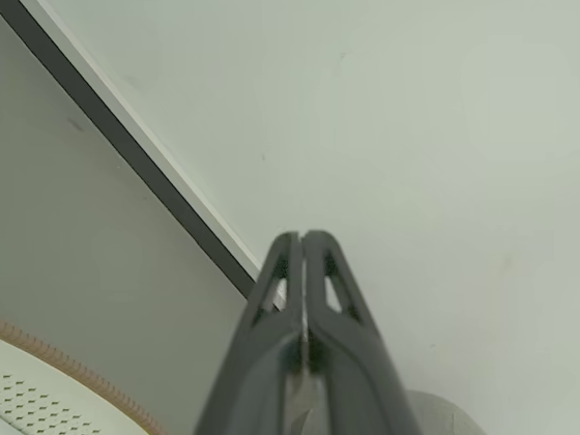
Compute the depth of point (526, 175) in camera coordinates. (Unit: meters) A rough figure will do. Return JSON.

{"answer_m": 0.71}

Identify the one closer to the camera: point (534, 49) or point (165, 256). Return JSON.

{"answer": "point (534, 49)"}

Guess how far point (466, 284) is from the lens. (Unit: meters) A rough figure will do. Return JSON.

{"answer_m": 0.84}

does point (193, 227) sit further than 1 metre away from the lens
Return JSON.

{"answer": false}

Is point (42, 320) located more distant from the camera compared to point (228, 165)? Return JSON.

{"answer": false}

